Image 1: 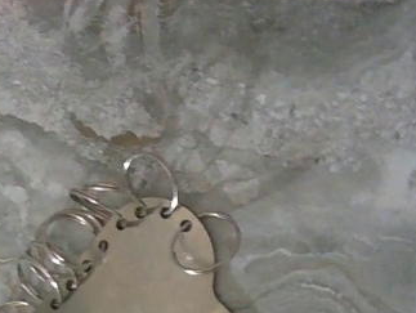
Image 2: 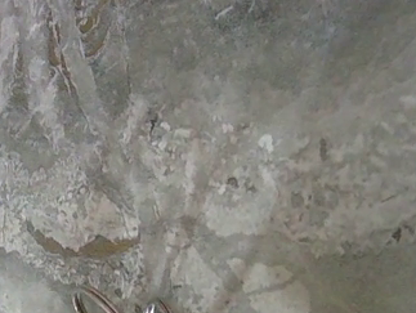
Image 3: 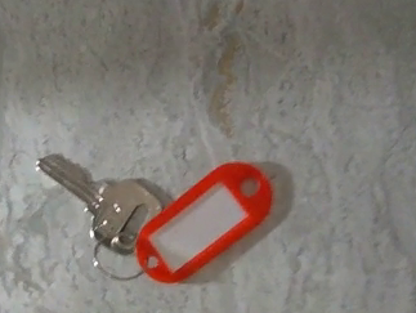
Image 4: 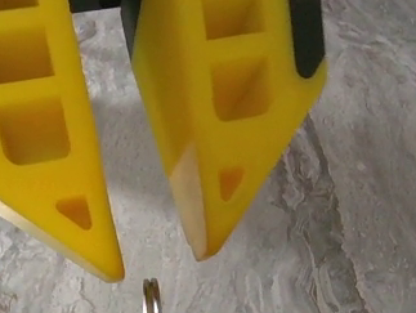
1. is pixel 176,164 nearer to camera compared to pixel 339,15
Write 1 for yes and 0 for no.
1
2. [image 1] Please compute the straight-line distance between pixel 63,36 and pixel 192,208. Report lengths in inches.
3.5 inches
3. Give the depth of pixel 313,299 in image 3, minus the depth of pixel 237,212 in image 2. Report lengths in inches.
2.0 inches
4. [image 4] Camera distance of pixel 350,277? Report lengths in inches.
17.1 inches
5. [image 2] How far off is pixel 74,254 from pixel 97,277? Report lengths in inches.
0.4 inches
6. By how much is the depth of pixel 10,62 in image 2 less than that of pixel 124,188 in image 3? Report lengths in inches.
1.5 inches
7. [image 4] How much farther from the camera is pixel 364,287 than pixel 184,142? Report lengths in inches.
13.3 inches
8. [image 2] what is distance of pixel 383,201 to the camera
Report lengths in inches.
3.3 inches
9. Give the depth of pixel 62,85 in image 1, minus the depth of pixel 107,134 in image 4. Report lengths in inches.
-10.5 inches
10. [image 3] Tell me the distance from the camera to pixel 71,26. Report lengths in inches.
7.6 inches
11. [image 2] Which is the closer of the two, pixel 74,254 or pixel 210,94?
Pixel 210,94
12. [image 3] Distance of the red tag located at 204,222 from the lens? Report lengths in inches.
6.3 inches
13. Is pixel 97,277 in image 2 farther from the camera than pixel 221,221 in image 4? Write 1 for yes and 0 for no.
1
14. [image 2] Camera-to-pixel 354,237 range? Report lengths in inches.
3.4 inches
